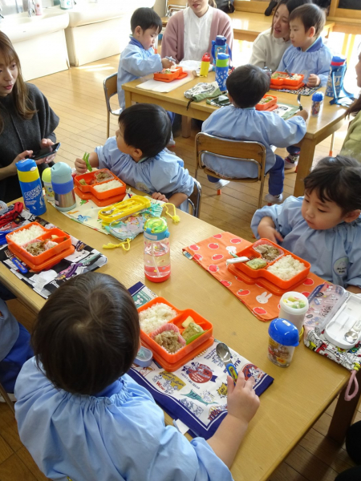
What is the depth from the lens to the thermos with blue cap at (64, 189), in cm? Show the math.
Edges: (59, 162), (66, 211)
Actual size across the view: about 20.9 cm
Apparent size = sqrt((66 - 59)^2 + (211 - 162)^2) = 49 px
Focal length: about 420 px
Depth = focal length * actual size / apparent size = 420 * 20.9 / 49 = 179.1 cm
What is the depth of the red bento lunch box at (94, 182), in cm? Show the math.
Edges: (74, 187), (126, 187)
Actual size across the view: about 23.1 cm
Apparent size = 126 - 74 = 52 px
Depth = focal length * actual size / apparent size = 420 * 23.1 / 52 = 186.6 cm
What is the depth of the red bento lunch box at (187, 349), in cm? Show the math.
Edges: (151, 299), (193, 358)
Actual size across the view: about 19.9 cm
Apparent size = sqrt((193 - 151)^2 + (358 - 299)^2) = 72 px
Depth = focal length * actual size / apparent size = 420 * 19.9 / 72 = 116.1 cm
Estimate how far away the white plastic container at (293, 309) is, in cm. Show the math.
Edges: (298, 292), (298, 333)
Actual size across the view: about 11.5 cm
Apparent size = 333 - 292 = 41 px
Depth = focal length * actual size / apparent size = 420 * 11.5 / 41 = 117.8 cm
